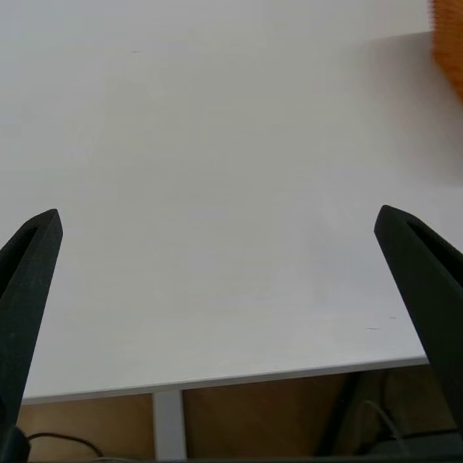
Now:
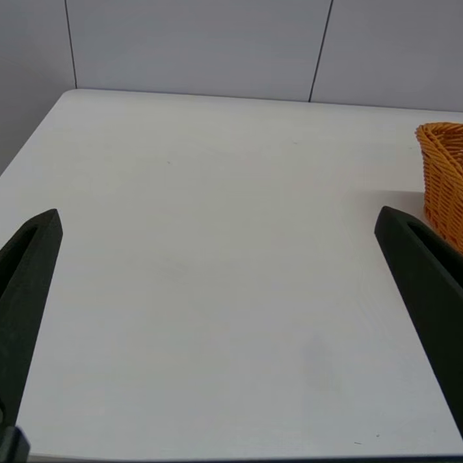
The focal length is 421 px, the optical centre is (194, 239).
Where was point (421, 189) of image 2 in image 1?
[427, 28]
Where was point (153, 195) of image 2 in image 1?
[125, 95]
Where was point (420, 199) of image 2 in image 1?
[427, 42]
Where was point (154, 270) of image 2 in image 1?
[142, 183]
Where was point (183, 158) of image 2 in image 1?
[152, 42]
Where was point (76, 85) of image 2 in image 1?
out of view
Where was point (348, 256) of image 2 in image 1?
[349, 127]
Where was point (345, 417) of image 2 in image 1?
[359, 304]
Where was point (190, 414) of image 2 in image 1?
[204, 328]
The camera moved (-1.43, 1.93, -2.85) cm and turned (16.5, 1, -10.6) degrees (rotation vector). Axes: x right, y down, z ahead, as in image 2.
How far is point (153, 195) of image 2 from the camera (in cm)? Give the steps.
Match in image 1: (125, 95)
Lens distortion: small
Corrected for the turn = (125, 95) rotated by (-16.5, -1, 10.6) degrees = (137, 211)
Disparity in x = 137 − 153 = -16 px
Pixels from centre = 137 − 194 = -57 px
Depth = (focal length × move right − pixels from centre × move ahead) ÷ disparity = (421 × (-1.43) − (-57) × (-2.85)) ÷ (-16) = (-602.03 − 162.45) ÷ (-16) = -764.48 ÷ (-16) = 47.8 cm
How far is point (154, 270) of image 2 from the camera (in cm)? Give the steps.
Match in image 1: (142, 183)
Lens distortion: small
Corrected for the turn = (142, 183) rotated by (-16.5, -1, 10.6) degrees = (134, 295)
Disparity in y = 295 − 270 = 25 px
Pixels from centre = 295 − 239 = 56 px
Depth = (focal length × move down − pixels from centre × move ahead) ÷ disparity = (421 × 1.93 − 56 × (-2.85)) ÷ 25 = (812.53 − (-159.6)) ÷ 25 = 972.13 ÷ 25 = 38.9 cm
